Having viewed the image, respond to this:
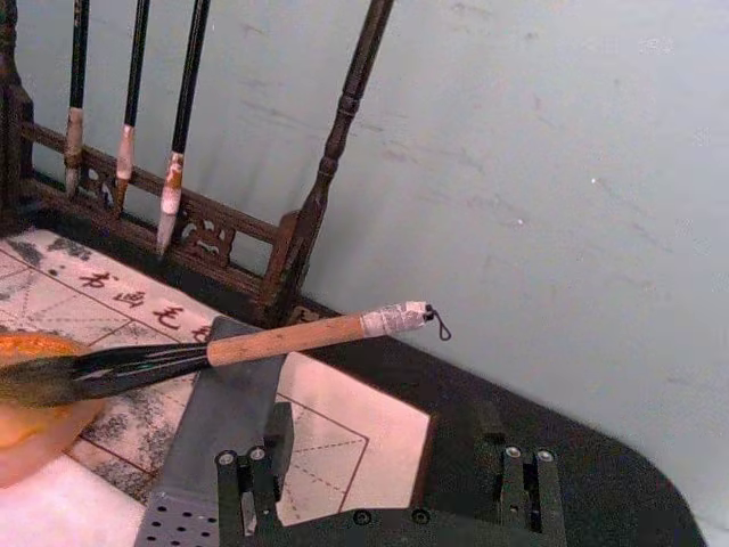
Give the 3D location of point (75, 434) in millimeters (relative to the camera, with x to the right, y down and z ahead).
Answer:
(-157, 88, 243)

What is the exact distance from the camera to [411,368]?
41.7 centimetres

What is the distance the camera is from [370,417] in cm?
34.0

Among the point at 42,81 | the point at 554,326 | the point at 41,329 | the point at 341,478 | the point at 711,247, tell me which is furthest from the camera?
the point at 42,81

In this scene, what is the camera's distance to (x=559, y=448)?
38.7cm

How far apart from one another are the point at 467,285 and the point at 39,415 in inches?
13.08

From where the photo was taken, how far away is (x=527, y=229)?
38.6 cm

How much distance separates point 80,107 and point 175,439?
0.812 ft

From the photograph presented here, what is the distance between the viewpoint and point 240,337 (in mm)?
231

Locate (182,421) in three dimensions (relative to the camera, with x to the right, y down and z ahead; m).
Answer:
(-0.085, 0.070, 0.212)

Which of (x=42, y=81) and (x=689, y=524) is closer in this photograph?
(x=689, y=524)

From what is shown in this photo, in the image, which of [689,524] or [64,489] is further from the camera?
[689,524]

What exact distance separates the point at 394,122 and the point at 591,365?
28.5 cm

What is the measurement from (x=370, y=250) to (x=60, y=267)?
0.883 ft

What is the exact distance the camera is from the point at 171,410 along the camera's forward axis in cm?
28.5

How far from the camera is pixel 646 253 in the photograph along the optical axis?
1.199 feet

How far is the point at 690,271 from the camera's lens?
14.21 inches

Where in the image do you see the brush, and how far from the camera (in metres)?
[286, 340], 0.226 metres
